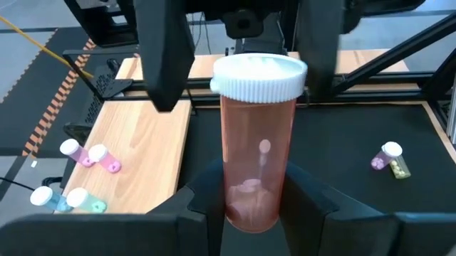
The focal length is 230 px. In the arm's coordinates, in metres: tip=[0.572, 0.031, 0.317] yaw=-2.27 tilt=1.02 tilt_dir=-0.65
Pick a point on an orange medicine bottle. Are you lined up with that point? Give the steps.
Orange medicine bottle: at (254, 156)
Where the gripper would land, going straight down: (251, 170)
Error right in the image ≈ -0.001 m
Error up in the image ≈ -0.015 m (measured in the arm's xy plane; from this camera angle, the point appears above the landing spot)
Image right, in the arm's axes = (cos(yaw), sin(yaw)) = (cos(-2.27), sin(-2.27)) = (-0.644, -0.765)
Image up, in the arm's axes = (-sin(yaw), cos(yaw)) = (0.765, -0.644)
Move = error right * image right + error up * image up = -0.001 * (-0.644, -0.765) + (-0.015) * (0.765, -0.644) = (-0.011, 0.010) m
New position = tip + move = (0.572, 0.031) + (-0.011, 0.010) = (0.561, 0.041) m
Distance to move = sqrt((-0.011)^2 + 0.010^2) = 0.015 m
Lined up (within 0.02 m)? 0.015 < 0.02, so yes
